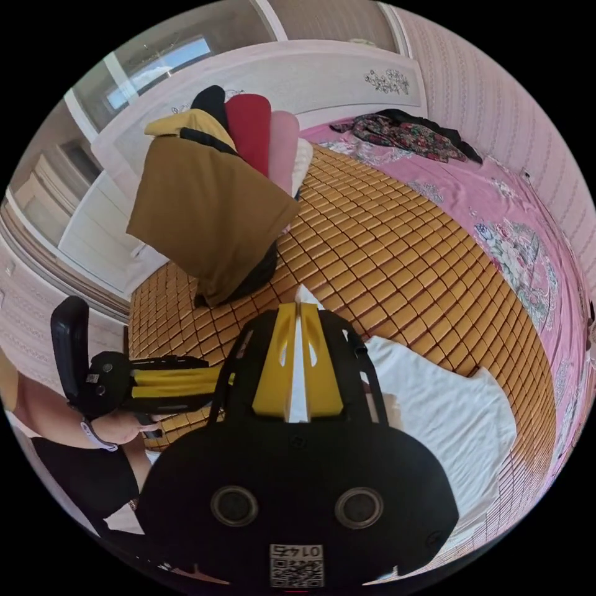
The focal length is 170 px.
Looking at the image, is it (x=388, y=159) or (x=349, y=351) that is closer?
(x=349, y=351)

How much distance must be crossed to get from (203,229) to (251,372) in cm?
24.2

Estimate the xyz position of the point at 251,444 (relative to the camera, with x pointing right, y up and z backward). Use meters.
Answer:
(-0.014, -0.043, -0.042)

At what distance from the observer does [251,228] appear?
8.71 inches

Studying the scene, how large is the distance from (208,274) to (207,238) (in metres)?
0.056

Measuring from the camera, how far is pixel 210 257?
0.792 feet

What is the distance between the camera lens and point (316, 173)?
0.393 m

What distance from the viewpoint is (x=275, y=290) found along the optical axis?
0.272m

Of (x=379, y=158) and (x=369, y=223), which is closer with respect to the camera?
(x=369, y=223)

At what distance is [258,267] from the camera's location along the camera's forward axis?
10.12 inches

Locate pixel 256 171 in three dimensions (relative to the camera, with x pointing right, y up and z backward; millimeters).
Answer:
(-58, 183, -199)

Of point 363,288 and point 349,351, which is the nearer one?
point 349,351

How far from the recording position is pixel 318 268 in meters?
0.270

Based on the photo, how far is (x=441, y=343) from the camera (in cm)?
18.7

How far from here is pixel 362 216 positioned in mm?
295

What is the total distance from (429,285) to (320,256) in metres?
0.180

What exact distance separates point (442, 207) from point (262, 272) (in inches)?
16.14

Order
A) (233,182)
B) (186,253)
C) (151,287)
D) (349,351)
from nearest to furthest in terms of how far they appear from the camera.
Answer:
(349,351), (233,182), (186,253), (151,287)

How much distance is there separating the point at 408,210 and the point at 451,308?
21.5cm

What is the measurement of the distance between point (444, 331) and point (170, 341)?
46.4 cm

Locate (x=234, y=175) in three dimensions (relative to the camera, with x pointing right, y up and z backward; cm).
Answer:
(-8.7, 17.5, -19.2)

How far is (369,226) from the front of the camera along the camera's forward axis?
28.2 centimetres

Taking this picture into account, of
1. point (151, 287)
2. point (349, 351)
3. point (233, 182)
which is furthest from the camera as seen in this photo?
point (151, 287)
